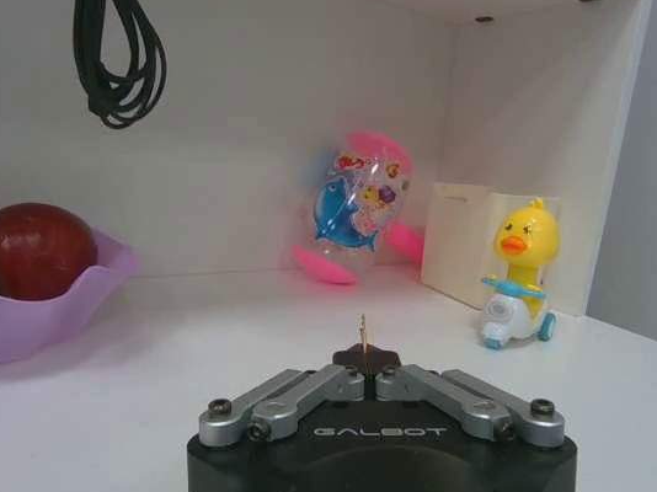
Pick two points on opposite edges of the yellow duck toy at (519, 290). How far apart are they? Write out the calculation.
Actual span ≈ 12.8 cm
Endpoints: (517, 337), (523, 208)
Span in the image = √((523 − 517)² + (337 − 208)²) = 129 px
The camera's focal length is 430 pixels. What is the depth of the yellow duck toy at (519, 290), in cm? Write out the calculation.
Distance = focal length × actual span / span in the image = 430 × 12.8 / 129 = 42.7 cm
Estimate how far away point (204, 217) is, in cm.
49.8
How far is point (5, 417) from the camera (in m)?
0.238
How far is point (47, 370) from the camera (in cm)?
28.5
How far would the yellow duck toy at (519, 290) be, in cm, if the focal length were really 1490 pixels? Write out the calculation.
Distance = focal length × actual span / span in the image = 1490 × 12.8 / 129 = 147.8 cm
